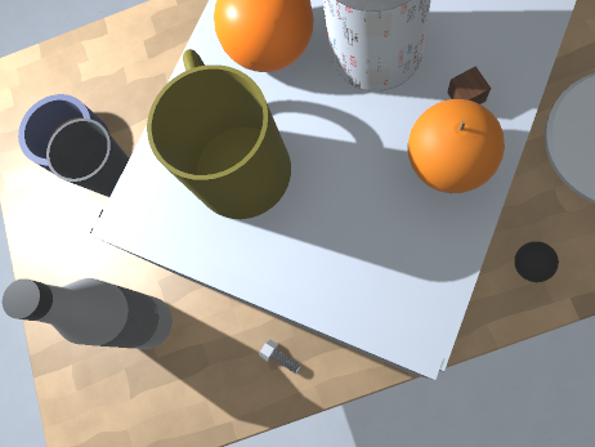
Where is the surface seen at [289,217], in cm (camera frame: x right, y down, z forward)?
(-0.6, -0.5, 42.2)

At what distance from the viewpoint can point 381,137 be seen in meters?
0.43

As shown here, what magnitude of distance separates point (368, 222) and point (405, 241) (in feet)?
0.10

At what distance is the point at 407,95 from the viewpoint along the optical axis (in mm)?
433

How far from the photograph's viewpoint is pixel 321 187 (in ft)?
1.39

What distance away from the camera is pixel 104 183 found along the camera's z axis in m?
0.61

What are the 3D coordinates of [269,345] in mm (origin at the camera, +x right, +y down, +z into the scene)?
(-30, 131, 588)

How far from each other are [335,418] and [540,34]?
1.12 metres

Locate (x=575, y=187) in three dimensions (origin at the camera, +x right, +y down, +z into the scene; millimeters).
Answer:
(300, -39, 588)

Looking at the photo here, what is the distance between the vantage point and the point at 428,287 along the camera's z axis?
394 mm

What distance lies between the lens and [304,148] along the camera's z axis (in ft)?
1.43

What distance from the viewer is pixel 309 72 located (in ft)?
1.48

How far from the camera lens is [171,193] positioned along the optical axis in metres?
0.44

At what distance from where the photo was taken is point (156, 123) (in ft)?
1.18
